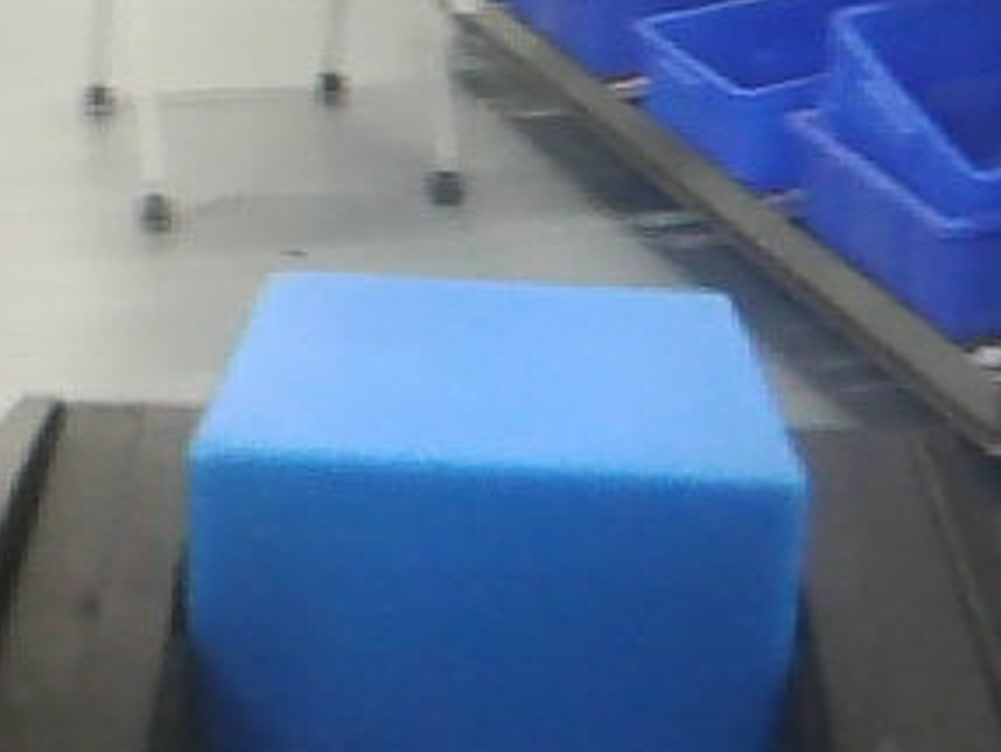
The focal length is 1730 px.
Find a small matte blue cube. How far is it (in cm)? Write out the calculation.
Pixel: (495, 515)
Endpoints: (192, 621), (789, 653)
Size in the image = √((789 - 192)² + (653 - 621)²) = 598 px
Physical size ≈ 3.2 cm
Distance = focal length · physical size / size in the image = 1730 · 3.2 / 598 = 9.3 cm
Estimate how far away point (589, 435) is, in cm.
9.2
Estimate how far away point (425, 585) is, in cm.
9.2
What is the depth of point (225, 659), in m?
0.094
